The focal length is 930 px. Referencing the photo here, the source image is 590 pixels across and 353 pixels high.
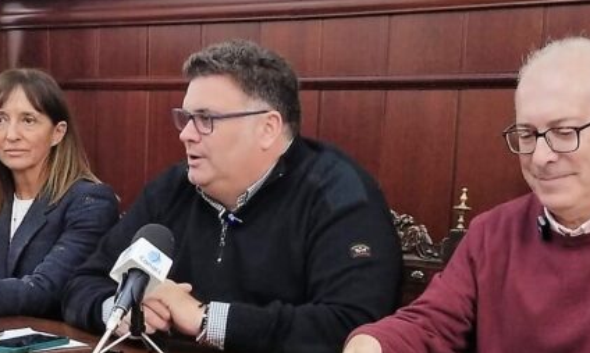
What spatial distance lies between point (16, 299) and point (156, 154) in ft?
3.26

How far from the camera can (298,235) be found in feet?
6.28

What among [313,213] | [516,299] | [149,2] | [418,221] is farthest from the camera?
[149,2]

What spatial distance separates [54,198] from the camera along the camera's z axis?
237 cm

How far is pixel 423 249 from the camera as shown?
204 centimetres

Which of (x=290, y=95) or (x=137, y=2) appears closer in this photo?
(x=290, y=95)

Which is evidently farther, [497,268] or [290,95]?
[290,95]

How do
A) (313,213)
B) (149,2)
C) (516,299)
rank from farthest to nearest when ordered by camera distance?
(149,2), (313,213), (516,299)

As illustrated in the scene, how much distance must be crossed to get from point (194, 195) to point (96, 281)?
315mm

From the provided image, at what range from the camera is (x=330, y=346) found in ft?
5.35

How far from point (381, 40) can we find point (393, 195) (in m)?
0.40

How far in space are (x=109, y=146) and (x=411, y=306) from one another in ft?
5.22

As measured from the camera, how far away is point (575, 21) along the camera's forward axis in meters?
2.17

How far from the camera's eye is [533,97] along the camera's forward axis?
1.55 meters

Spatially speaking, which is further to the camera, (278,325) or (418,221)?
(418,221)

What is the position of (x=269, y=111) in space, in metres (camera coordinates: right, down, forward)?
(-0.05, -0.13, 1.97)

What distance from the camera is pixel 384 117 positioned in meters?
2.44

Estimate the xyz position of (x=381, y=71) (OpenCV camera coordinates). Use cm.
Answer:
(23, -27, 244)

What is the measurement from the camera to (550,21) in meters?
2.21

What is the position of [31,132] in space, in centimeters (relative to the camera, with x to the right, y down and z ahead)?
(-68, -11, 240)

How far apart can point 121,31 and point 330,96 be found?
0.79 metres

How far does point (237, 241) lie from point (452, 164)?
0.66 metres

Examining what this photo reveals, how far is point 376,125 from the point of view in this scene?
246 centimetres
